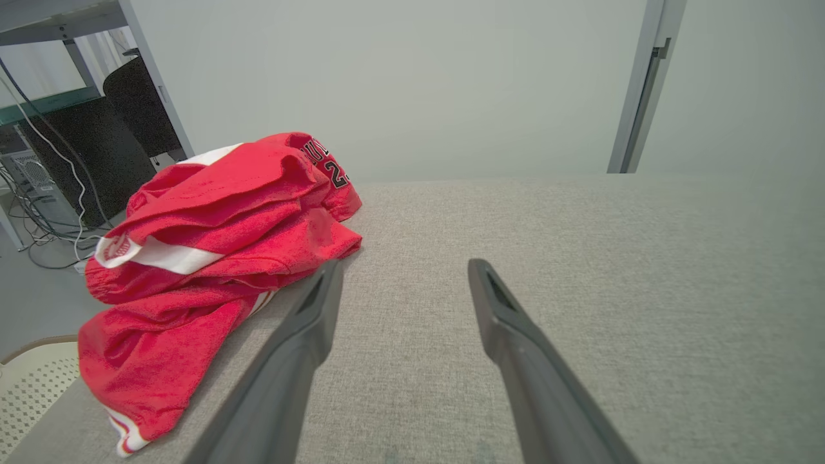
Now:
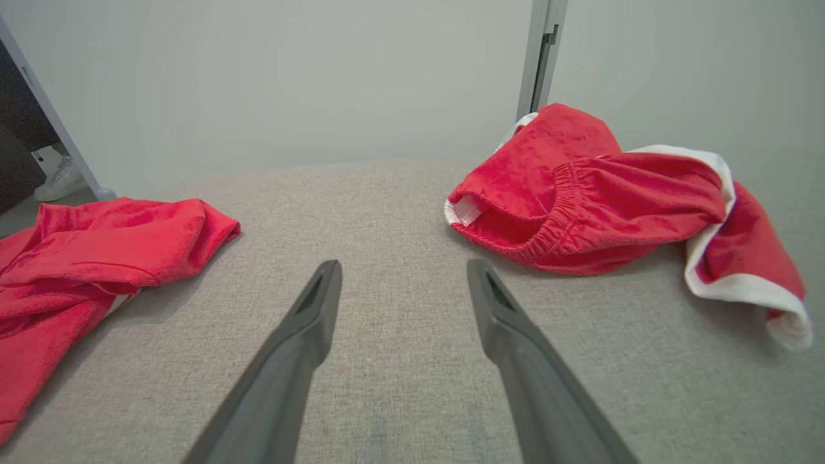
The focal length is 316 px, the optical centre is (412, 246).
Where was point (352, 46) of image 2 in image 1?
[449, 65]
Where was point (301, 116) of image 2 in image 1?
[395, 132]
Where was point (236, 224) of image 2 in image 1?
[358, 239]
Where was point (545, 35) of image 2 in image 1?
[655, 48]
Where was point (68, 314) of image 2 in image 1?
[224, 315]
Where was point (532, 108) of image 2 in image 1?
[635, 126]
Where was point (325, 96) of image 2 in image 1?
[418, 114]
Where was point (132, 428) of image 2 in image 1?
hidden
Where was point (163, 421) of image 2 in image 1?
[311, 428]
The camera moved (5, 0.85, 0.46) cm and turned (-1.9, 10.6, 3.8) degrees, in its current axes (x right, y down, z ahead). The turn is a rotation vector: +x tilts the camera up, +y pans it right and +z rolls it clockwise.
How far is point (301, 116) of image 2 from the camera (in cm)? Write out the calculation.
Same point in image 1: (395, 132)
Lens distortion: small
Corrected for the turn = (395, 132) rotated by (1.9, -10.6, -3.8) degrees = (326, 120)
Shift in x = 326 - 301 = 25 px
Pixels from centre = 326 - 412 = -86 px
Depth = (focal length · move right - pixels from centre · move ahead) / shift = (316 · 5 - (-86) · 0.46) / 25 = (1580 - (-39.56)) / 25 = 1619.56 / 25 = 64.8 cm
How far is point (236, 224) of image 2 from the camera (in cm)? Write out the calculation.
Same point in image 1: (358, 239)
Lens distortion: small
Corrected for the turn = (358, 239) rotated by (1.9, -10.6, -3.8) degrees = (294, 234)
Shift in x = 294 - 236 = 58 px
Pixels from centre = 294 - 412 = -118 px
Depth = (focal length · move right - pixels from centre · move ahead) / shift = (316 · 5 - (-118) · 0.46) / 58 = (1580 - (-54.28)) / 58 = 1634.28 / 58 = 28.2 cm
